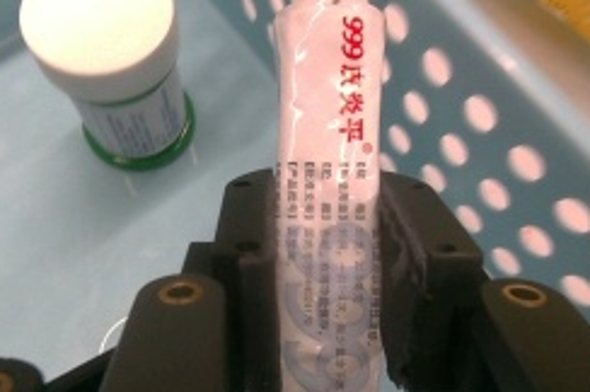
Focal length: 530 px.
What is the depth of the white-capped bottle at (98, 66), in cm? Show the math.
Actual span ≈ 3.4 cm
Endpoints: (45, 73), (174, 58)
Span in the image = √((174 - 45)² + (73 - 58)²) = 130 px
Distance = focal length · actual span / span in the image = 530 · 3.4 / 130 = 13.9 cm
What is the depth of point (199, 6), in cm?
20.6
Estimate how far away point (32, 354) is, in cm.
16.9
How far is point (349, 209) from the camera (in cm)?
8.8
